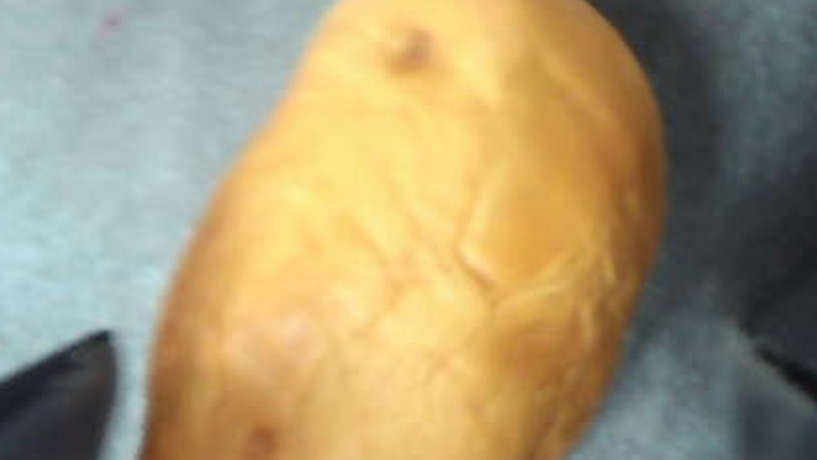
> The potato @ column 411, row 278: how far above or below the gripper axis, as the wrist camera sees it?
Up 2.8 centimeters
> What lateral offset separates the potato @ column 411, row 278 from the gripper's fingertips?
Left 0.3 centimeters
